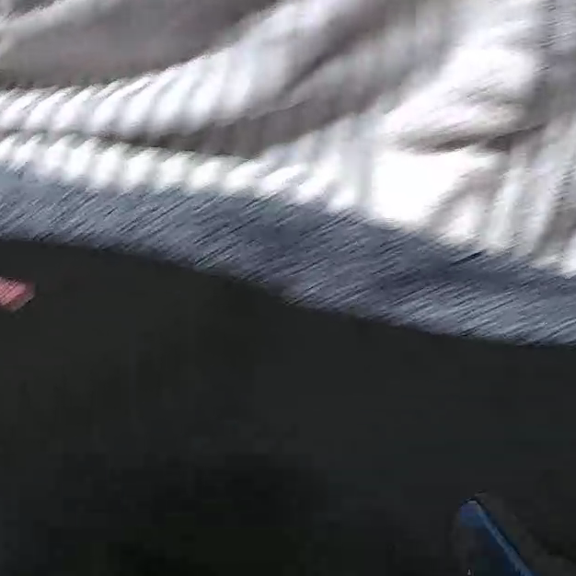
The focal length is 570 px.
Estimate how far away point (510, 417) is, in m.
0.159
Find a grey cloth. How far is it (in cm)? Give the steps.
Pixel: (314, 257)
Endpoints: (249, 280), (264, 197)
Size in the image = sqrt((264 - 249)**2 + (280 - 197)**2) = 84 px
Real size ~ 3.0 cm
Distance = focal length * real size / size in the image = 570 * 3.0 / 84 = 20.4 cm
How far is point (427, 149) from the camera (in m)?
0.204
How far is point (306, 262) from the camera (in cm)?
19.0
